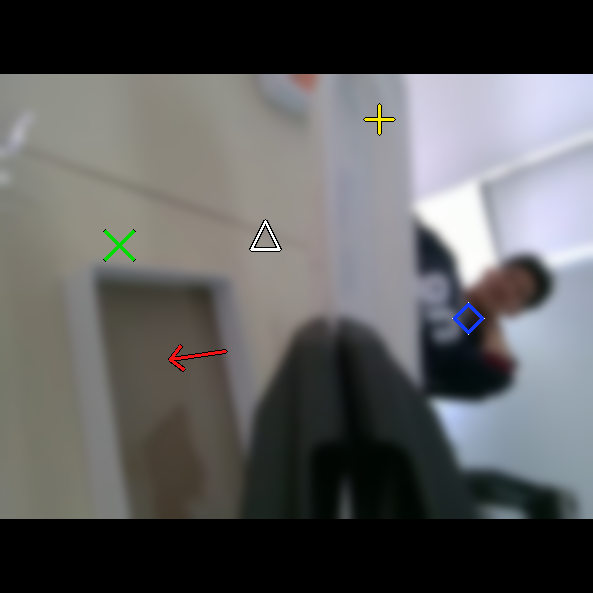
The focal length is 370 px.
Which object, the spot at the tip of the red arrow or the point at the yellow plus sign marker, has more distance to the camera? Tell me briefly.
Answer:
My answer is the spot at the tip of the red arrow.
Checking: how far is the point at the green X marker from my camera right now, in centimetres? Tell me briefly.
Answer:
It's roughly 19.0 cm from the lens.
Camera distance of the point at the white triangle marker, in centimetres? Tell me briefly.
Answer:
That's 32.1 cm.
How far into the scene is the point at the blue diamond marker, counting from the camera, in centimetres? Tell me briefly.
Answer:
Roughly 93.2 cm.
